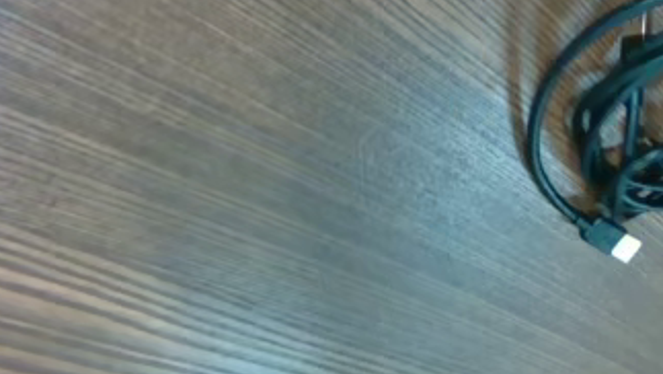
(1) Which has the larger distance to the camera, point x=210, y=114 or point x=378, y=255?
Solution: Point x=378, y=255
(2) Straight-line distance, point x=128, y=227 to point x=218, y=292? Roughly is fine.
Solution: 2in
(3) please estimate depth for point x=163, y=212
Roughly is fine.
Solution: 9in
